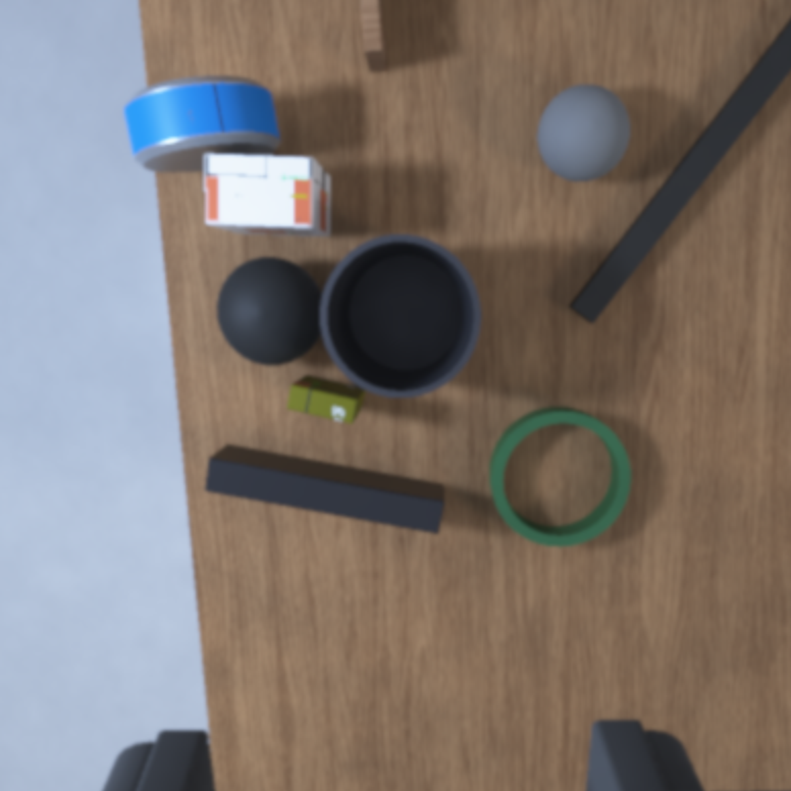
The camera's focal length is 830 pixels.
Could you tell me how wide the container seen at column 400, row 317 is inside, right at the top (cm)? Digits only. 7.9
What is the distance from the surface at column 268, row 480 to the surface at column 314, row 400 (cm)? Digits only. 6.3
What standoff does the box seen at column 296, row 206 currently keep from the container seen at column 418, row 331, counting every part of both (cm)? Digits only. 2.6
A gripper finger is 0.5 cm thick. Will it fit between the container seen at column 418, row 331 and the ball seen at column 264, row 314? Yes
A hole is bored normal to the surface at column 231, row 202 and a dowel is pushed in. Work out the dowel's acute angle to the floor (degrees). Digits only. 90
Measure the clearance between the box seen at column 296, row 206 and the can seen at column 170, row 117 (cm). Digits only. 0.4
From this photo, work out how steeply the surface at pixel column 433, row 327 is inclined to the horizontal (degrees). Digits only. 0
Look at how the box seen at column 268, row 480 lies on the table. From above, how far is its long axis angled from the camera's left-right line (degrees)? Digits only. 10
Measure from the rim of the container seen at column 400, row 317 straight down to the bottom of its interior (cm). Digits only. 9.7
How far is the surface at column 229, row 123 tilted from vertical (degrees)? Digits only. 58
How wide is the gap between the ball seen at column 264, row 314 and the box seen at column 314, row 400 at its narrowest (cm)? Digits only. 1.2
